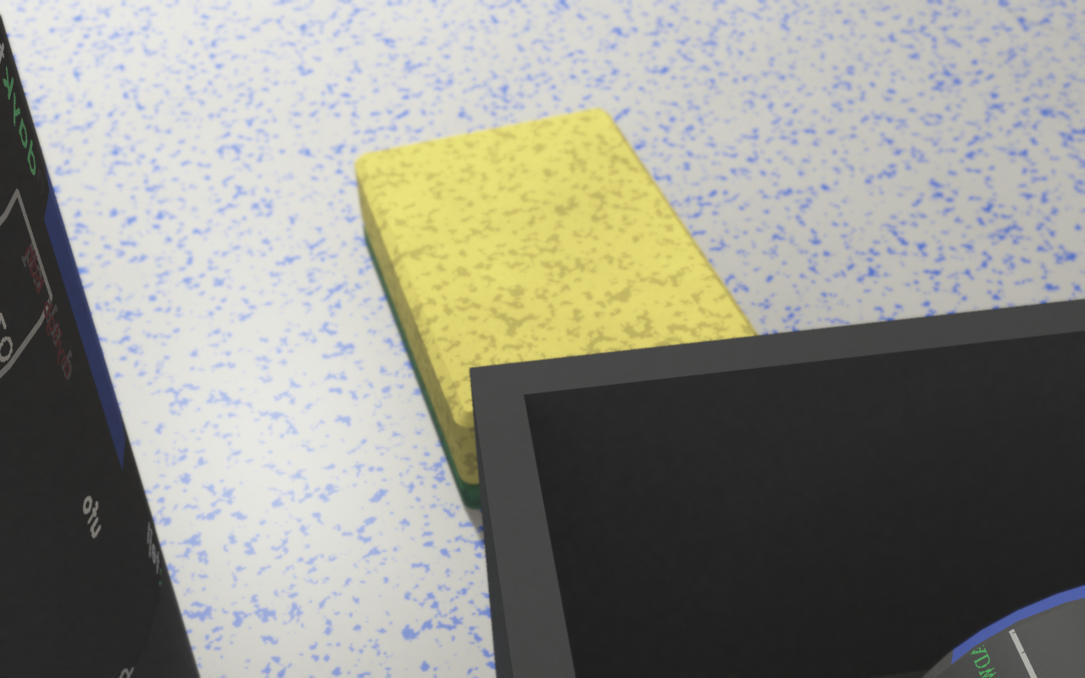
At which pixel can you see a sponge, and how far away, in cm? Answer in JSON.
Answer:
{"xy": [529, 258], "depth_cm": 29.5}

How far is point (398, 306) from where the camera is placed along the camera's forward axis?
0.305m

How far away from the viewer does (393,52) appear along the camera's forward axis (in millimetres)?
412

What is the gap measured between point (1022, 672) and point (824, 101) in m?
0.243

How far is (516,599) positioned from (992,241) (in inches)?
8.22

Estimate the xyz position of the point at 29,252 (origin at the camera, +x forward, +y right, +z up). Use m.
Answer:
(0.163, -0.058, 0.010)

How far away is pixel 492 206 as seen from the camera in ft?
1.015

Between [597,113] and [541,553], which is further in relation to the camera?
[597,113]

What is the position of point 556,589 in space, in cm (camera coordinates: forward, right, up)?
(16.4, 0.2, -2.8)

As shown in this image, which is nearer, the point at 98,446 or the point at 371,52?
the point at 98,446

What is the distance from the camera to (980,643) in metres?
0.171

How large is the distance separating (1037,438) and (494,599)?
0.266ft

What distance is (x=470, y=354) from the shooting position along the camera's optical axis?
0.273 meters

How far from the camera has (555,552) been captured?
0.688 ft

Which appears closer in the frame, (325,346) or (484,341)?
(484,341)

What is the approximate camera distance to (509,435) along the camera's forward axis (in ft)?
0.602

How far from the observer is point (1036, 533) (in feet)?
0.727
